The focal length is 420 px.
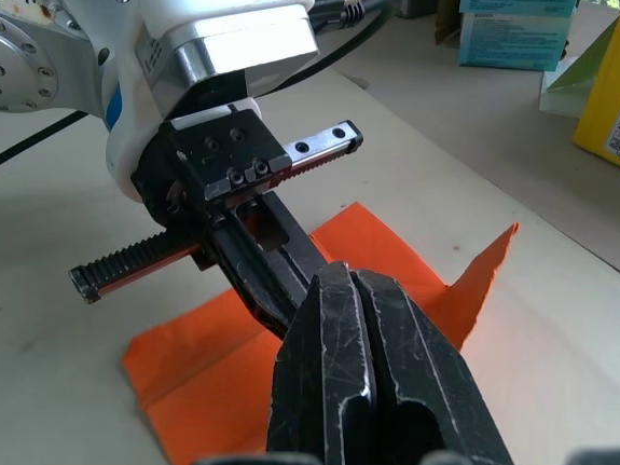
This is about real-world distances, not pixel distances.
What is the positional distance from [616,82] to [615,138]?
0.107 feet

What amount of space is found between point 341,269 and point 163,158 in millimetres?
75

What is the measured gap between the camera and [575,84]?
0.299 metres

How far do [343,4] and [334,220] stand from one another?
12.6 cm

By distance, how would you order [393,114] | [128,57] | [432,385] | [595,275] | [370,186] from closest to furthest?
[432,385], [128,57], [595,275], [370,186], [393,114]

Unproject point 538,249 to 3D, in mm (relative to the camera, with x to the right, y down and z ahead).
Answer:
(118, 9, 213)

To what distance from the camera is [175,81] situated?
0.100 metres

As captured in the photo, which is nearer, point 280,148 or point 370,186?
point 280,148

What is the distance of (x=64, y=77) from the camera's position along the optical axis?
0.169 metres

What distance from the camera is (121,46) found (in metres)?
0.118

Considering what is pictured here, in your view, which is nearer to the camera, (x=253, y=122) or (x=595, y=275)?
(x=253, y=122)

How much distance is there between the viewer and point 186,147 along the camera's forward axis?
128 mm

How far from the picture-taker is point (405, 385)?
6.0cm

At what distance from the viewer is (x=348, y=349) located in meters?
0.065

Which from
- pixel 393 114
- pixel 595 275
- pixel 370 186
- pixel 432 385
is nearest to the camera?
pixel 432 385

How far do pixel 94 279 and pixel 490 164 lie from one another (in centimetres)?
23.4

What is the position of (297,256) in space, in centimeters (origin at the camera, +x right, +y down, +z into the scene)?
(-0.5, 0.9, 15.4)

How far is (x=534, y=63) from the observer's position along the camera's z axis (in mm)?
347

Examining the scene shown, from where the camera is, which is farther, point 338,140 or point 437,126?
point 437,126

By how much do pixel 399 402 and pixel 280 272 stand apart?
8.0cm

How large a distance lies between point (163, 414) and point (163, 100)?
4.73 inches

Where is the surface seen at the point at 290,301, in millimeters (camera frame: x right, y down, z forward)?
(-6, 20, 126)

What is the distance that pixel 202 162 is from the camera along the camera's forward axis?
12.7 centimetres
